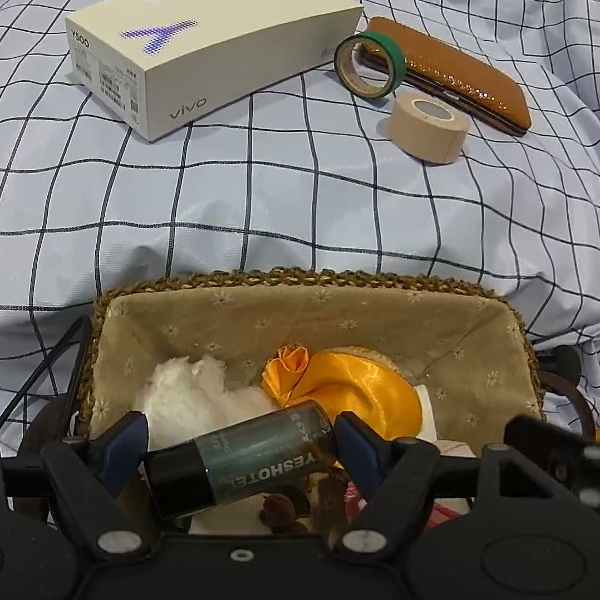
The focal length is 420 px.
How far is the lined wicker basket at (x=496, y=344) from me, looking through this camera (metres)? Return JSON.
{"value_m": 0.209}
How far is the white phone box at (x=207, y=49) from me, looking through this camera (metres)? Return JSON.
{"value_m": 0.177}
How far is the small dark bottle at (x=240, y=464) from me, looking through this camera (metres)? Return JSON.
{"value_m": 0.132}
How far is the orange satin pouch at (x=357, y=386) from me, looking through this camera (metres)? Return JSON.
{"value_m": 0.190}
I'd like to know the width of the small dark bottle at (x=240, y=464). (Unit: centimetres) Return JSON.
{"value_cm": 2.5}
